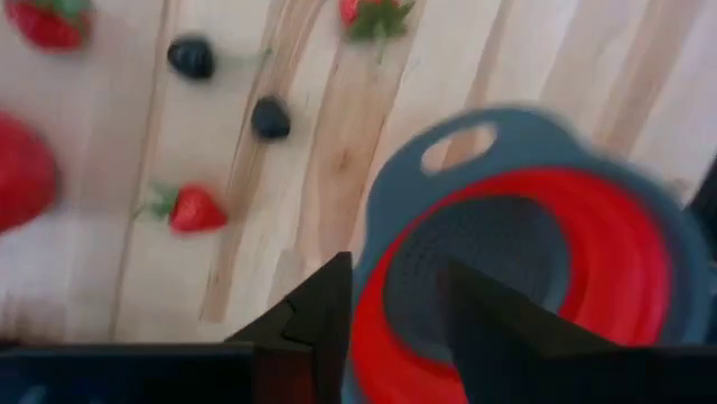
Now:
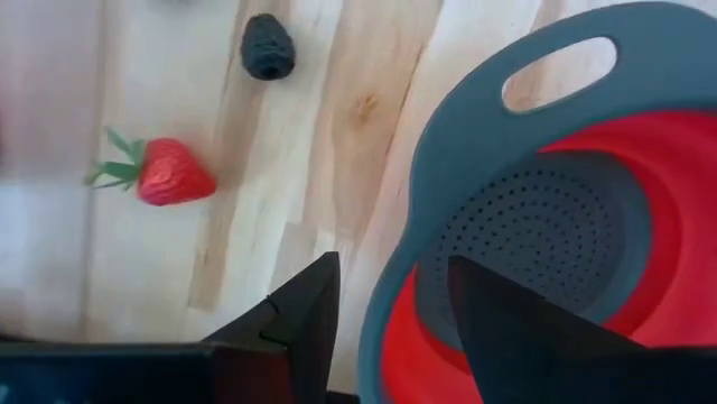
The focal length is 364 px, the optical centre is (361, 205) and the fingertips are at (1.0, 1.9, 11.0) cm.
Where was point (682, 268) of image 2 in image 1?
[591, 285]
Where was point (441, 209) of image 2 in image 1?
[389, 234]
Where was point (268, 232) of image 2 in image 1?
[266, 259]
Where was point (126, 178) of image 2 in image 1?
[160, 213]
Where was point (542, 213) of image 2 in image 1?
[474, 242]
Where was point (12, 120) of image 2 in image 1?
[77, 170]
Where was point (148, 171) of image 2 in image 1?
[180, 208]
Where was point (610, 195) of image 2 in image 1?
[528, 228]
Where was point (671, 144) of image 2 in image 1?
[562, 190]
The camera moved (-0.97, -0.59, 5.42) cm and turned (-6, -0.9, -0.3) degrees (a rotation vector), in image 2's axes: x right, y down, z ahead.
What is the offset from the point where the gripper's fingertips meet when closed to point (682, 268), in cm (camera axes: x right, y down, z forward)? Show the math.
Same point in image 1: (591, 285)
Lens distortion: small
Without the rotation = (591, 285) rotated by (6, 0.9, 0.3) degrees = (595, 248)
Shift in x = 595 − 682 = -87 px
Pixels from centre = 595 − 361 = 234 px
Depth = (focal length × move right − pixels from centre × move ahead) ÷ shift = (364 × (-0.97) − 234 × 5.42) ÷ (-87) = (-353.08 − 1268.28) ÷ (-87) = -1621.36 ÷ (-87) = 18.6 cm
Right of the camera ≈ 16.7 cm
Down from the camera ≈ 3.3 cm
Offset = (right, down, depth) − fingertips = (16.7, 3.3, 18.6) − (1.0, 1.9, 11.0) = (15.7, 1.4, 7.6) cm
Between the fingers? no
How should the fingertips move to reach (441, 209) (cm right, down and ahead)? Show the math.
Same point in image 1: (389, 234)
Lens distortion: small
Without the rotation = (389, 234) rotated by (6, 0.9, 0.3) degrees = (395, 196)
Shift in x = 395 − 441 = -46 px
Pixels from centre = 395 − 361 = 34 px
Depth = (focal length × move right − pixels from centre × move ahead) ÷ shift = (364 × (-0.97) − 34 × 5.42) ÷ (-46) = (-353.08 − 184.28) ÷ (-46) = -537.36 ÷ (-46) = 11.7 cm
Right of the camera = (x − centre x) × depth ÷ focal length = (441 − 361) × 11.7 ÷ 364 = 2.6 cm
Down from the camera = (y − centre y) × depth ÷ focal length = (209 − 205) × 11.7 ÷ 364 = 0.1 cm
Offset = (right, down, depth) − fingertips = (2.6, 0.1, 11.7) − (1.0, 1.9, 11.0) = (1.6, -1.8, 0.7) cm
Between the fingers? maybe
